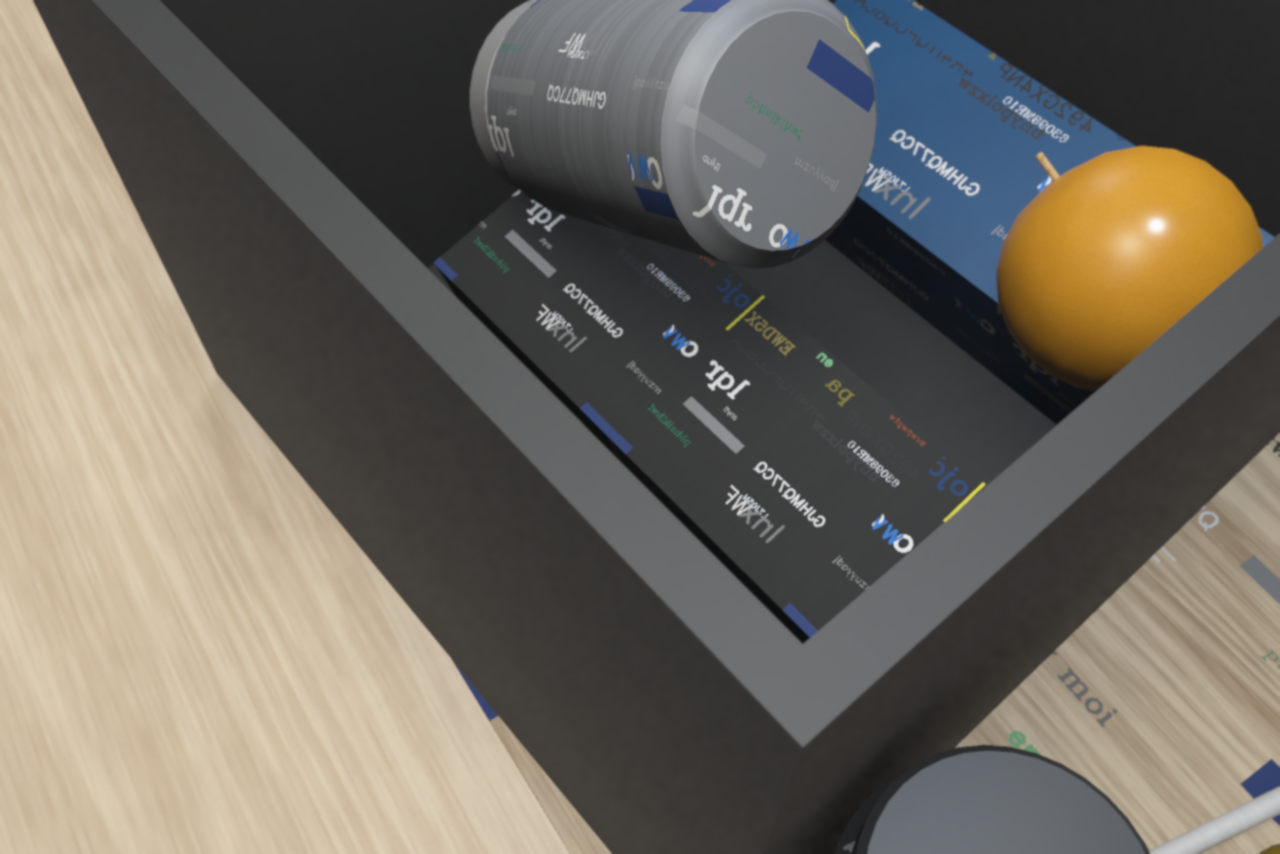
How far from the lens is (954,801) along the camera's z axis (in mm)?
246

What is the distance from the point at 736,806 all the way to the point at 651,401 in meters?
0.174

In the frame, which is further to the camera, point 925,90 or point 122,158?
point 925,90

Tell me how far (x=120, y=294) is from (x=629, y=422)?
261mm

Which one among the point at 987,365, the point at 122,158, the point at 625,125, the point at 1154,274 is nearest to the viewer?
the point at 625,125

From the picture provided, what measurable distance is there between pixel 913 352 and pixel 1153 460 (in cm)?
25.1

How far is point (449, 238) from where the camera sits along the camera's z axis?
0.514m

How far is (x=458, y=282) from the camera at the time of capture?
0.417 metres

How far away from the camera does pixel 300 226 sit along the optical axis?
9.60 inches

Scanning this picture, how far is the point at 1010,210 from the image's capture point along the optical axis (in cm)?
43.3

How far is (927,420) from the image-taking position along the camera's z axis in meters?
0.476

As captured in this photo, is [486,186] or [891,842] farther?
[486,186]

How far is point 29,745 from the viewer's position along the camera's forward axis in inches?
15.96

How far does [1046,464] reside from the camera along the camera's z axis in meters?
0.210

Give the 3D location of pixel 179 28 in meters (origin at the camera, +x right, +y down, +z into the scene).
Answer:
(-0.105, -0.091, 0.272)

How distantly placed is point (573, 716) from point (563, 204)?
6.06 inches

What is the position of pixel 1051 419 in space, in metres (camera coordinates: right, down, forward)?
(0.163, -0.003, 0.475)

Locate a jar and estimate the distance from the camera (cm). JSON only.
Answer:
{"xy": [682, 119], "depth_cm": 29.3}
